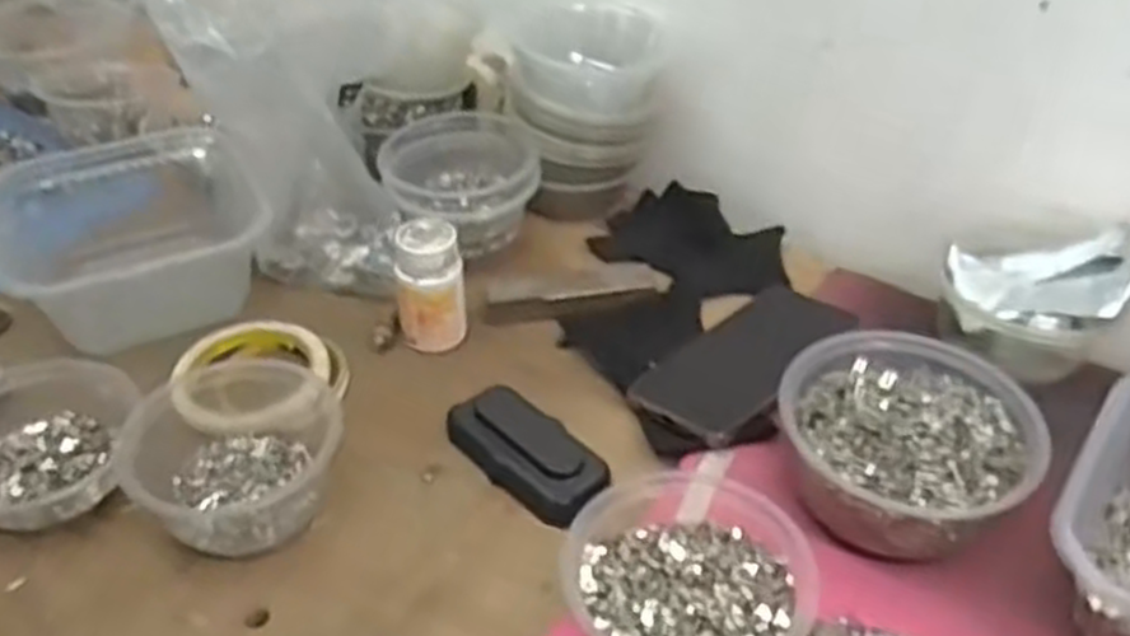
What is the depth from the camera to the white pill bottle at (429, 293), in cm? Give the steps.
Edge pixels: (422, 217), (434, 354)
Actual size across the view ≈ 9.2 cm
Apparent size = sqrt((434 - 422)^2 + (354 - 217)^2) = 138 px
Focal length ≈ 1010 px
Distance = focal length * actual size / apparent size = 1010 * 9.2 / 138 = 67.3 cm
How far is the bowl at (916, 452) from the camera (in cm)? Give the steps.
Edge pixels: (781, 430), (1050, 432)
Actual size across the view ≈ 14.6 cm
Apparent size = sqrt((1050 - 781)^2 + (432 - 430)^2) = 269 px
Distance = focal length * actual size / apparent size = 1010 * 14.6 / 269 = 54.8 cm
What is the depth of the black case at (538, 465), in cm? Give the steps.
Edge pixels: (464, 401), (584, 506)
Actual size across the view ≈ 9.4 cm
Apparent size = sqrt((584 - 464)^2 + (506 - 401)^2) = 159 px
Distance = focal length * actual size / apparent size = 1010 * 9.4 / 159 = 59.7 cm
